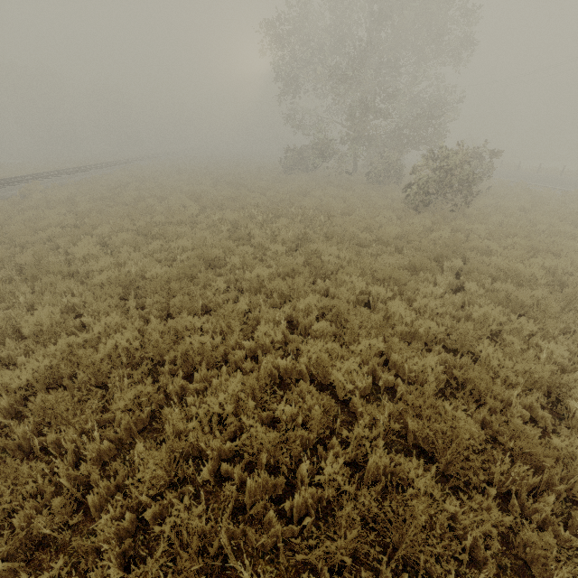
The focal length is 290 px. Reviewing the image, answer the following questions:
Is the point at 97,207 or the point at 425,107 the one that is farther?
the point at 425,107

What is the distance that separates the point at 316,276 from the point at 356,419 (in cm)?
438

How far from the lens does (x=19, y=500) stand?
2969mm

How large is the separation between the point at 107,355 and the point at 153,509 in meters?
2.58

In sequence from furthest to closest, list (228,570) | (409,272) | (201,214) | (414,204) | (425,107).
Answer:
1. (425,107)
2. (414,204)
3. (201,214)
4. (409,272)
5. (228,570)

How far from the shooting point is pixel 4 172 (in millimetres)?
26688

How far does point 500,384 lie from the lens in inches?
166

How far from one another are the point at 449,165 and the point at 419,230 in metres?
4.67

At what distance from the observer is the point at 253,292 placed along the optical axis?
7262 mm

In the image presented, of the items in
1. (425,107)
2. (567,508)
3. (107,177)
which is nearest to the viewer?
(567,508)

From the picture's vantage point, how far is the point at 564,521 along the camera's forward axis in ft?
9.93

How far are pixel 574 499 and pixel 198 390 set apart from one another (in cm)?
479

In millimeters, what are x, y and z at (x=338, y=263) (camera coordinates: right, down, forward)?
(1429, -747, 8391)

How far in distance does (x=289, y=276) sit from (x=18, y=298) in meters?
6.21

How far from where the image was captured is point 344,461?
11.7 feet

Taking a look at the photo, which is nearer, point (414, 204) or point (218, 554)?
point (218, 554)

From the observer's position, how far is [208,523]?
299 cm

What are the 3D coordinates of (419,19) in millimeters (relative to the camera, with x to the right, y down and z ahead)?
(9885, -20420, 21891)

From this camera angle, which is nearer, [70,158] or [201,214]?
[201,214]

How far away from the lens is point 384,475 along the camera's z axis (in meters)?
3.36

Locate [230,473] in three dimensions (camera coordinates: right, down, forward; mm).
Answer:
(-679, 2154, 3371)
